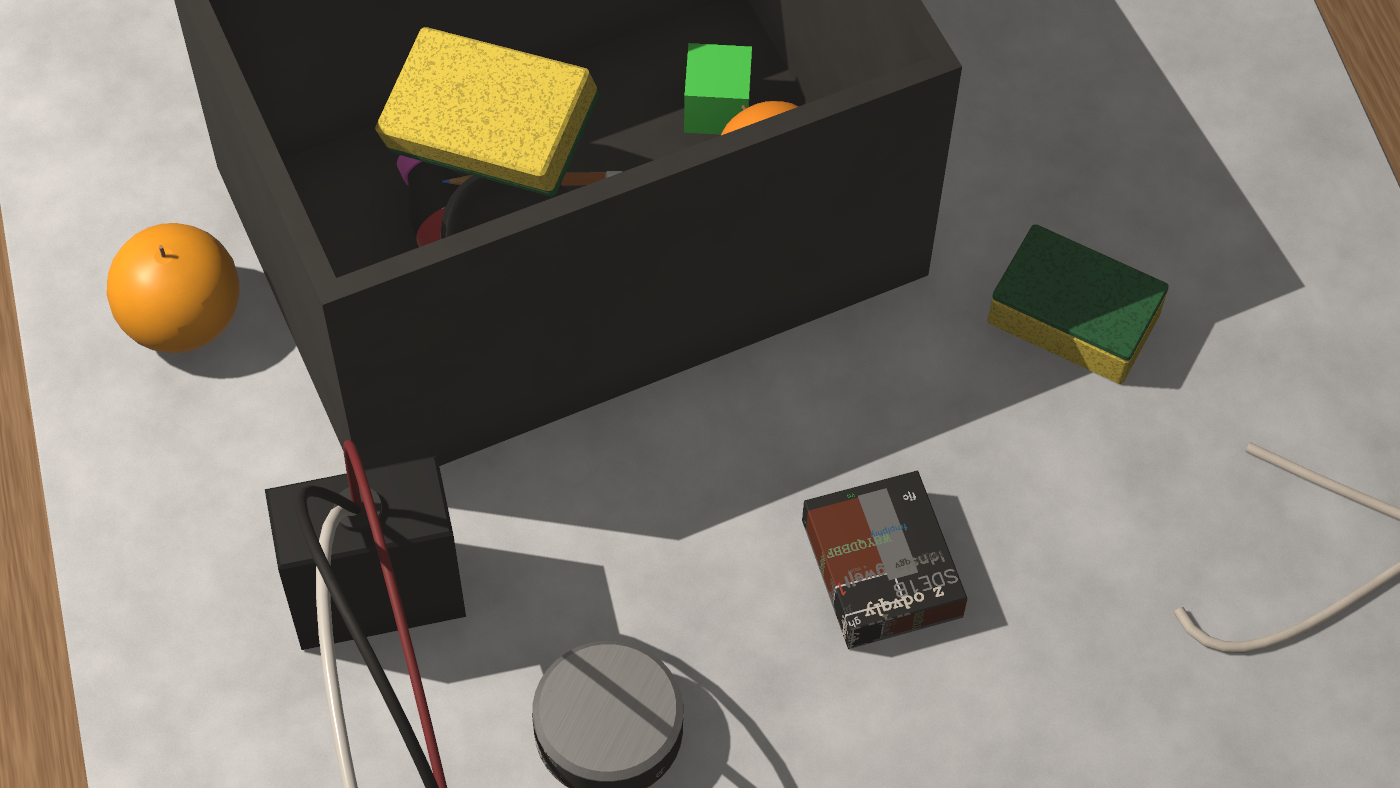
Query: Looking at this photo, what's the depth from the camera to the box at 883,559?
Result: 1.55m
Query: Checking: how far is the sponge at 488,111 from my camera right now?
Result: 1.58m
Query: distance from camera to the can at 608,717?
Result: 1.50m
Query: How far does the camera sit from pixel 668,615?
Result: 1.57m
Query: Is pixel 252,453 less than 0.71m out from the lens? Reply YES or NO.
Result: NO
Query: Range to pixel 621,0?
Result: 1.73m
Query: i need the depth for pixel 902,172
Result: 1.56m
